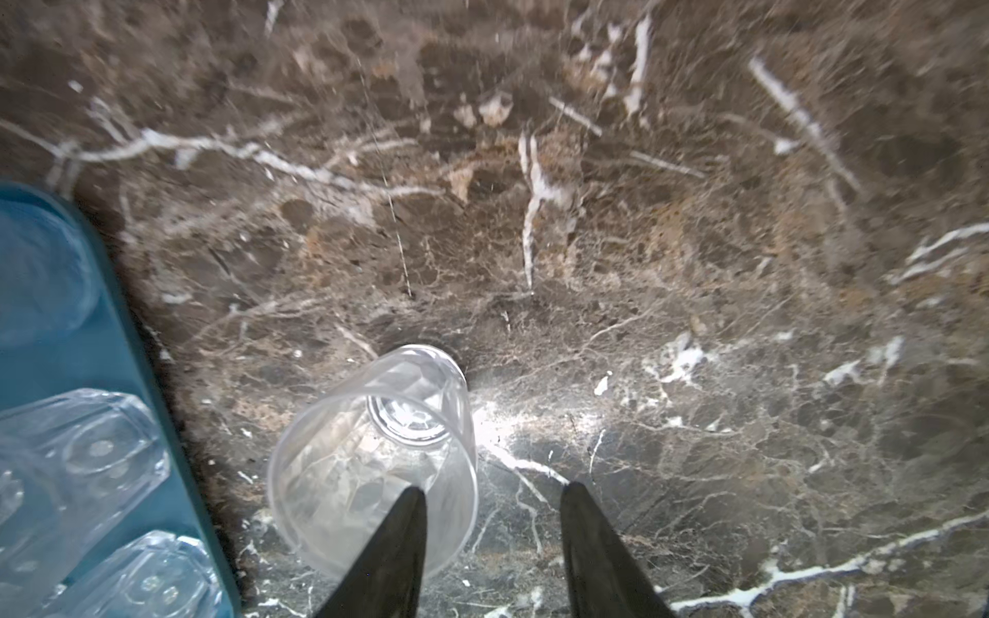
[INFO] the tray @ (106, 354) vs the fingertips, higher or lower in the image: higher
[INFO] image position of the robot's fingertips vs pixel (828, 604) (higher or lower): higher
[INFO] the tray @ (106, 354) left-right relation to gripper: left
